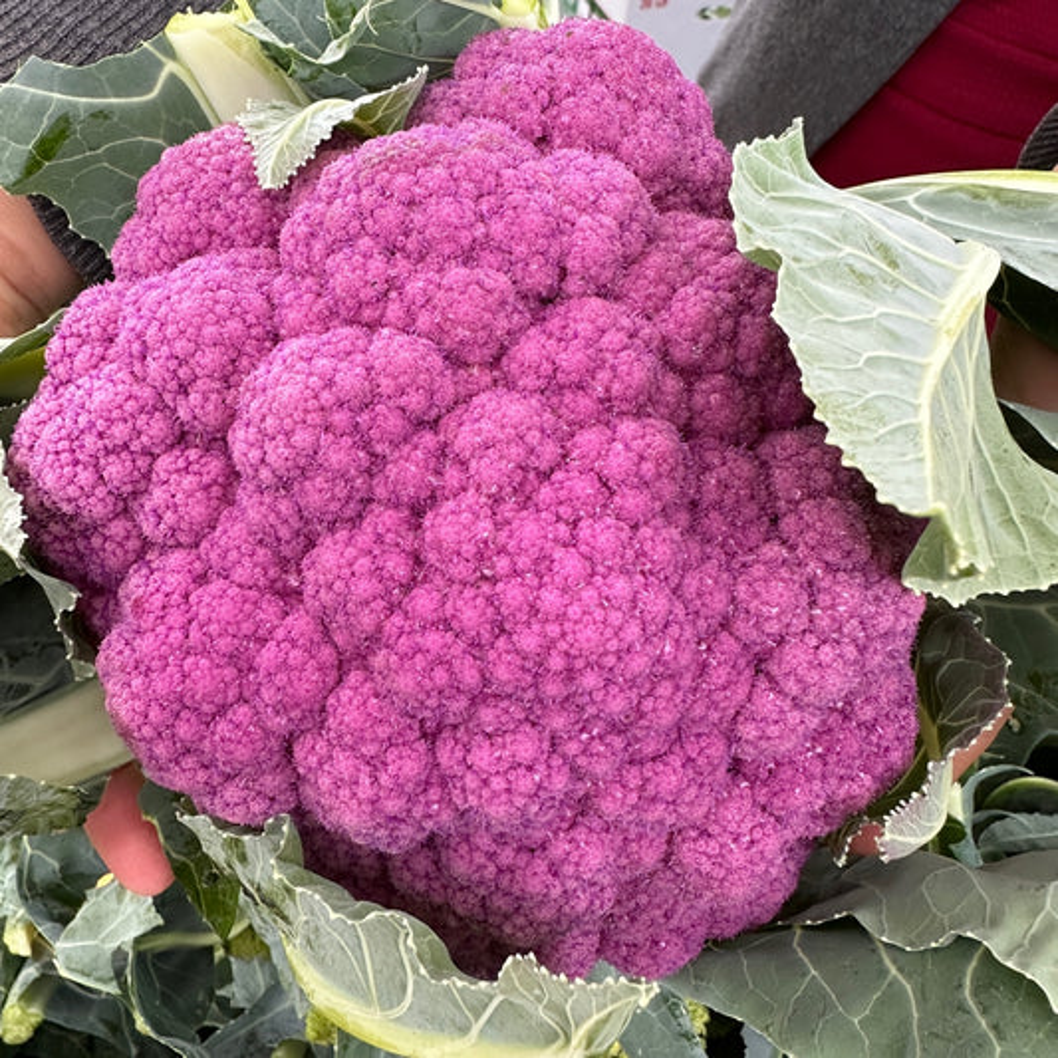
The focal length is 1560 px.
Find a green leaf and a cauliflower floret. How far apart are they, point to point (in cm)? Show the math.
Green leaf: pixel (941, 733), depth ~ 40.9 cm
Cauliflower floret: pixel (479, 515), depth ~ 36.9 cm
Difference across the image ~ 13.3 cm
Depth difference = 40.9 - 36.9 = 4.0 cm
Straight-line distance = sqrt(difference across the image**2 + depth difference**2) = sqrt(13.3**2 + 4.0**2) = 13.9 cm
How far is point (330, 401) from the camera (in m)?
0.38
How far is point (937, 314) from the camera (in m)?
0.35
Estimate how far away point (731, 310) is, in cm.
38.6
